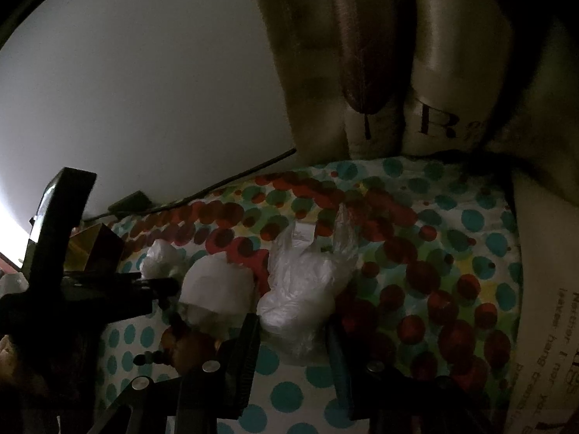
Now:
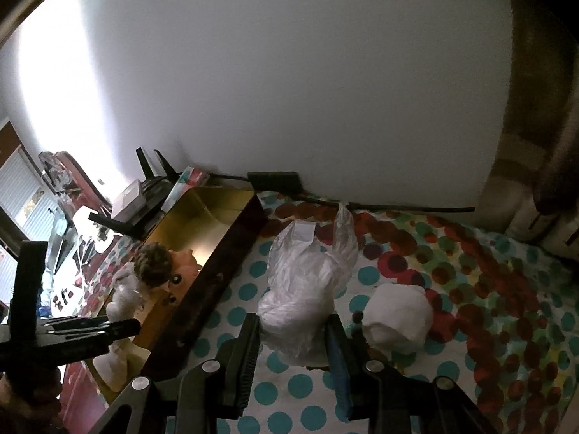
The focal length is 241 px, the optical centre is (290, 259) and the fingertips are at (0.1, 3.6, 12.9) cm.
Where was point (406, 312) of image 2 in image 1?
[202, 283]
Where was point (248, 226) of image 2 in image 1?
[108, 257]
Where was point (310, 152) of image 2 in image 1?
[139, 167]
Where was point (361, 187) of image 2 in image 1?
[190, 180]
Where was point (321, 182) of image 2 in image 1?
[160, 190]
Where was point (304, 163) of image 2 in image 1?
[140, 179]
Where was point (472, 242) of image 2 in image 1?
[306, 183]
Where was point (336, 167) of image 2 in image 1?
[161, 171]
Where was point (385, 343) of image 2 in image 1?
[205, 322]
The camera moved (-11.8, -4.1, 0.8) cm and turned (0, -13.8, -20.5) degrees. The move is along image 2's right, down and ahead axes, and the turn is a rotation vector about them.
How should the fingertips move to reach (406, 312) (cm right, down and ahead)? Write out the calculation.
Same point in image 1: (202, 283)
Lens distortion: too large to triangulate
Estimated depth ≈ 17.4 cm
Right of the camera ≈ 9.2 cm
Down from the camera ≈ 4.2 cm
Offset = (right, down, depth) - fingertips = (9.2, 4.2, 17.4) - (0.1, 3.6, 12.9) = (9.1, 0.6, 4.5) cm
Between the fingers? no
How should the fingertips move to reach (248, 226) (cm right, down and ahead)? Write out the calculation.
Same point in image 1: (108, 257)
Lens distortion: too large to triangulate
Estimated depth ≈ 31.2 cm
Right of the camera ≈ -5.6 cm
Down from the camera ≈ -4.4 cm
Offset = (right, down, depth) - fingertips = (-5.6, -4.4, 31.2) - (0.1, 3.6, 12.9) = (-5.7, -8.0, 18.3) cm
Between the fingers? no
